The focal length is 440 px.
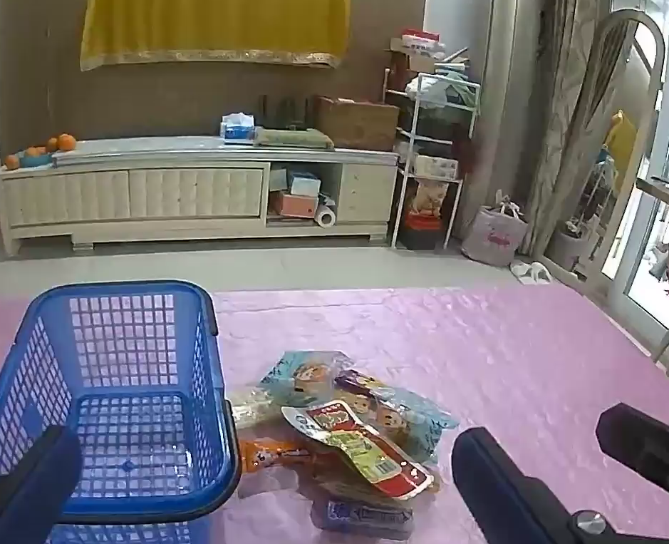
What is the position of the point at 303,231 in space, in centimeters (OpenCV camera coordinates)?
(-13.2, -17.3, 186.3)

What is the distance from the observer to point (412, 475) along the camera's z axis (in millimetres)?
349

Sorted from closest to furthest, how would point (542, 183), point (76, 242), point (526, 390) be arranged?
point (526, 390)
point (76, 242)
point (542, 183)

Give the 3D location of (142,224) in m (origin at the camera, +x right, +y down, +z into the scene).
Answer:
(-0.748, -0.196, 1.595)

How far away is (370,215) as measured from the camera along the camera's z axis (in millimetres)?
1957

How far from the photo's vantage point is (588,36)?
1613mm

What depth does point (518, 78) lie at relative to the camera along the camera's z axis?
178.7 centimetres

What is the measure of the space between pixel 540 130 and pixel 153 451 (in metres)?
2.192

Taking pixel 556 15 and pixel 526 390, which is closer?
pixel 526 390

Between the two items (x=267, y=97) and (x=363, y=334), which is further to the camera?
(x=267, y=97)

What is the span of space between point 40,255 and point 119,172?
48.5cm

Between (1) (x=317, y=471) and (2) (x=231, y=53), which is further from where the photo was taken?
(2) (x=231, y=53)

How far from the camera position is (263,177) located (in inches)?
66.83

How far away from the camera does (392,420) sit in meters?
0.385

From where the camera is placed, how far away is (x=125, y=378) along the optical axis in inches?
16.51

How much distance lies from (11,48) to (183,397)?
1.874 m

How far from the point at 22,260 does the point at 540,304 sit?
175.8cm

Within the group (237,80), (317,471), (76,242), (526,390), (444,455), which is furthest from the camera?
(237,80)

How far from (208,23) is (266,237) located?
964 mm

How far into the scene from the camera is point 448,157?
1.881m

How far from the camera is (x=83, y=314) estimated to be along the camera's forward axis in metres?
0.383

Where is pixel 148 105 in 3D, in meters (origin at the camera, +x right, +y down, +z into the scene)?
(-0.783, -0.742, 1.690)

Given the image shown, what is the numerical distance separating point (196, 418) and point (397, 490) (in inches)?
7.86
